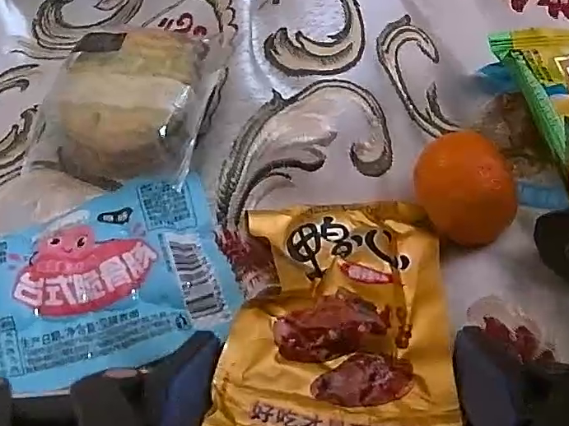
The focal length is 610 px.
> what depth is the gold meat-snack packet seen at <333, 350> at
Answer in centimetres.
15.4 centimetres, roughly.
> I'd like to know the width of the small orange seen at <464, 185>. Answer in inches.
Something like 1.3 inches.
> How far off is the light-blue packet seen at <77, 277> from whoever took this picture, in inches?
Looks like 6.5 inches.
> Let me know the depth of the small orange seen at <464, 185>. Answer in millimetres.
It's about 185 millimetres away.
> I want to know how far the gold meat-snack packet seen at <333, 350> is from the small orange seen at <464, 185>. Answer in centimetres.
~6.6 centimetres
